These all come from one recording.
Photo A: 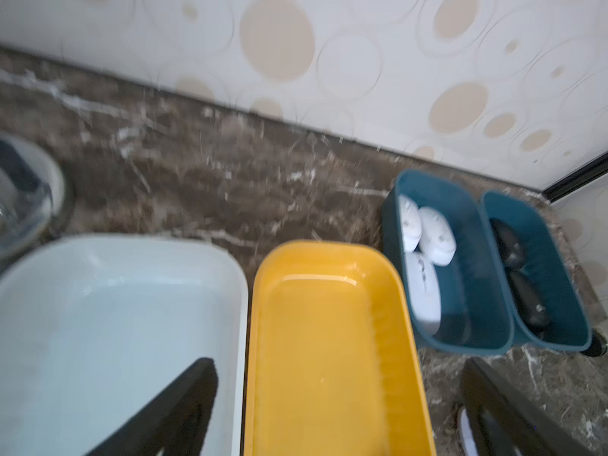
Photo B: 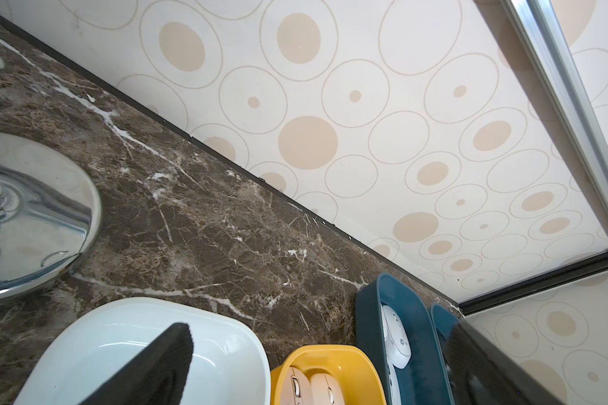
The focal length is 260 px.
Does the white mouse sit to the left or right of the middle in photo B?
right
